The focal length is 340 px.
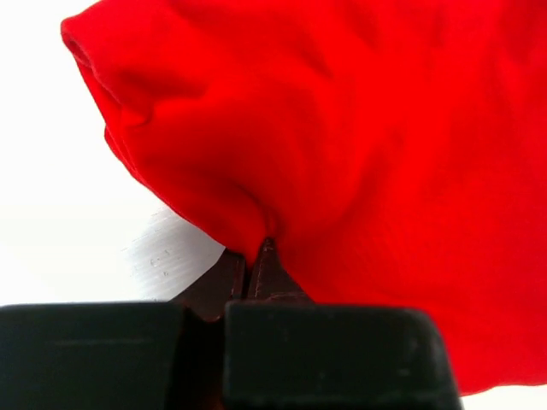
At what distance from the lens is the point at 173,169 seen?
11.9 cm

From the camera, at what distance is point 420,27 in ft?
0.457

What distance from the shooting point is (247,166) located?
0.124 metres

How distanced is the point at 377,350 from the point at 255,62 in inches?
4.54

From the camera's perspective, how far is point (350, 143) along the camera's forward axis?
0.136m

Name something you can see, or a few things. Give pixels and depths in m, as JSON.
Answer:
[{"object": "folded t-shirt", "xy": [359, 154], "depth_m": 0.138}]

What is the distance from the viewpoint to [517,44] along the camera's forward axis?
0.483 ft

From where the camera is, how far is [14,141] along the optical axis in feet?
0.432

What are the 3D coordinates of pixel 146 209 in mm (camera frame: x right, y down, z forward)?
(-52, 1, 145)

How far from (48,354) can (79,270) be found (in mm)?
132

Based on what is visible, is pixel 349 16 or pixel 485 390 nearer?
pixel 349 16

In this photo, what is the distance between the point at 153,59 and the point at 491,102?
144 mm

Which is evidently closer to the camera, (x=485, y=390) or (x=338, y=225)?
(x=338, y=225)

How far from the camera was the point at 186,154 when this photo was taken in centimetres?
11.8

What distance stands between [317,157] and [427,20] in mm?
76

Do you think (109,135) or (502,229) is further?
(502,229)

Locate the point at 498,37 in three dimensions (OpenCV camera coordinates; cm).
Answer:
(10.2, -7.5, 14.5)

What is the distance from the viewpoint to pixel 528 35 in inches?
5.80
